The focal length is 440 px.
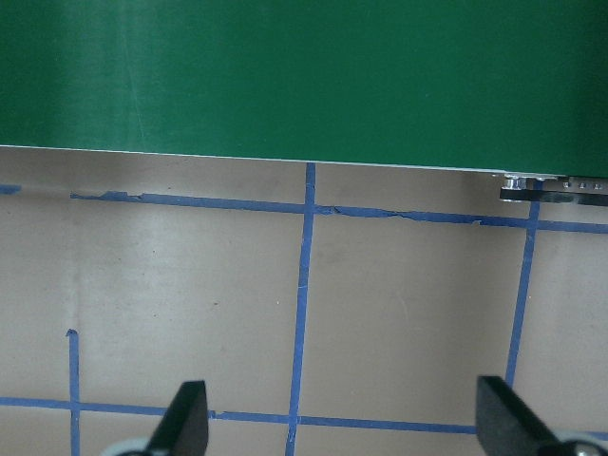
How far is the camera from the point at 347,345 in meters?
0.487

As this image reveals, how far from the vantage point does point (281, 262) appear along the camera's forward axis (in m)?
0.473

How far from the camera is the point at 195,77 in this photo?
37.8 centimetres

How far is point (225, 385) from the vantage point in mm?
493

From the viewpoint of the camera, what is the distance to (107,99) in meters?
0.379

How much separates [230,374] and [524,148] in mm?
375

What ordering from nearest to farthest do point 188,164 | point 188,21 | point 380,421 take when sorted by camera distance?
1. point 188,21
2. point 188,164
3. point 380,421

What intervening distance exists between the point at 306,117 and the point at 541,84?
20.5 cm

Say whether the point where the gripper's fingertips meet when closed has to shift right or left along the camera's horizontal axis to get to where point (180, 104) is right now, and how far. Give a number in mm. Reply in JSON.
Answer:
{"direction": "left", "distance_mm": 119}

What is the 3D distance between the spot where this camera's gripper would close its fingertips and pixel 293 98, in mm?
278

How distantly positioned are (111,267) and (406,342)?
0.329 m

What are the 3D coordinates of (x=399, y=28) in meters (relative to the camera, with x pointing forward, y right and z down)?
(0.373, 0.079, -0.169)

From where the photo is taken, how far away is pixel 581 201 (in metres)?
0.405

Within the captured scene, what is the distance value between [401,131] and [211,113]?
0.165 m

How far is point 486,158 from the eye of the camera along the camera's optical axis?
386 mm

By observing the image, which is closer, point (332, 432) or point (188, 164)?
point (188, 164)

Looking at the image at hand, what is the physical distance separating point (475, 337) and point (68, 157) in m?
0.474

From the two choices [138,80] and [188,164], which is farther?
[188,164]

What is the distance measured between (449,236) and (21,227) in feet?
1.492

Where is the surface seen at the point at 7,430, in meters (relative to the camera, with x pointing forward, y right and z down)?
(0.500, -0.341, 0.232)

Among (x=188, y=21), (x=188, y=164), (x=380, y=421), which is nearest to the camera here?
(x=188, y=21)

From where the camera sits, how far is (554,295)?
48.0 cm

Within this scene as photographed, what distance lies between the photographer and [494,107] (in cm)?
38.2

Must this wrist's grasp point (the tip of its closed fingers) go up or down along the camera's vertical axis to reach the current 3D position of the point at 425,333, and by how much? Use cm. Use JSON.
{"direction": "down", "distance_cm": 5.9}

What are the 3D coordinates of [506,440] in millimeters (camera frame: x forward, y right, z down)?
(123, 56, 59)

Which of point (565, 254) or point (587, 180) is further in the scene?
point (565, 254)

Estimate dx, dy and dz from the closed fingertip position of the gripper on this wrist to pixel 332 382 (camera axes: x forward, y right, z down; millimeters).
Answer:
(333, 18, 114)
